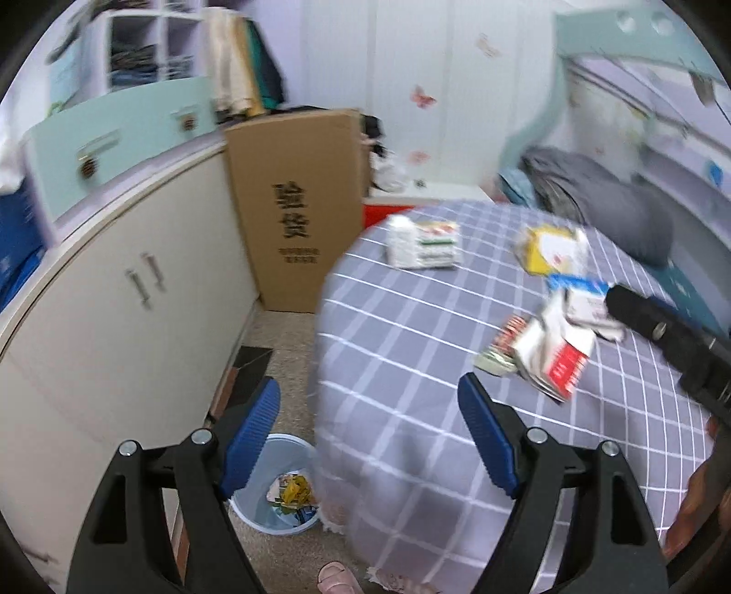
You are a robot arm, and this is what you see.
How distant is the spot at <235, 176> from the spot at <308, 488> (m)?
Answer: Just about 1.014 metres.
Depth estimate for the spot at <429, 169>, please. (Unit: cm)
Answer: 144.4 centimetres from the camera.
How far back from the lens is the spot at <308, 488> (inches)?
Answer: Close to 25.8 inches.
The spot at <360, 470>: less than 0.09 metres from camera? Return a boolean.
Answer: false
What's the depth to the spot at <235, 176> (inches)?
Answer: About 32.5 inches from the camera.
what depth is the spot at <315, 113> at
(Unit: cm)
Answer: Roughly 75.1 centimetres from the viewpoint.
